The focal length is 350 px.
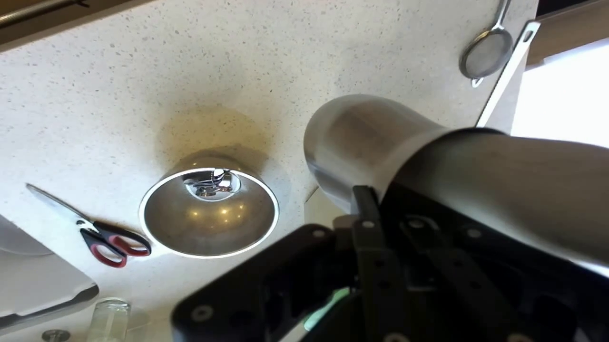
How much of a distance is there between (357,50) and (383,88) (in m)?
0.076

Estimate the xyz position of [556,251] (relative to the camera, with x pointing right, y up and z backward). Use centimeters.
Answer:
(8.6, -2.7, -12.0)

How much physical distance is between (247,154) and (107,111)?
7.69 inches

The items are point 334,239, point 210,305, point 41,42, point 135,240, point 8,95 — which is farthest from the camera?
point 135,240

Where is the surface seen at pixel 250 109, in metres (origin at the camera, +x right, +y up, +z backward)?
(-0.080, 0.088, -0.492)

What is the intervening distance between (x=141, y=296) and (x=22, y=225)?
0.942ft

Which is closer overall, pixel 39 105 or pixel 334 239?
pixel 334 239

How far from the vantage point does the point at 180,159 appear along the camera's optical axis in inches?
20.78

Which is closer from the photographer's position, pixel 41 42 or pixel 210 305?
pixel 210 305

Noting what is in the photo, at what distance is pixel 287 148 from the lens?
21.75 inches

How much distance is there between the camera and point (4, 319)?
735 millimetres

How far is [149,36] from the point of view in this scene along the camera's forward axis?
0.403 metres

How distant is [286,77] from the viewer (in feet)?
1.538

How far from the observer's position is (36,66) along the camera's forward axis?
402 mm

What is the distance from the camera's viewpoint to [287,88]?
48.0 cm

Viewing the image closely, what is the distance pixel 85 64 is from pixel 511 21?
551 mm

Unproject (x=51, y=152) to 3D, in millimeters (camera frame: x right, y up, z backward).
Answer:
(-351, 27, -480)

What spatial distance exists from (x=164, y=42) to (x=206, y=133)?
137mm

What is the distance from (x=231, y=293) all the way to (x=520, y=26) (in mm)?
560

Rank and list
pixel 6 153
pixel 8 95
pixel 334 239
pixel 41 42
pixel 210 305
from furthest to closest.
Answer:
1. pixel 6 153
2. pixel 8 95
3. pixel 41 42
4. pixel 334 239
5. pixel 210 305

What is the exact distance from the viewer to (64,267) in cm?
73.9

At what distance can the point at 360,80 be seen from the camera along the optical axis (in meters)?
0.495

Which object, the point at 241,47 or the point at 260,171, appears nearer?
the point at 241,47
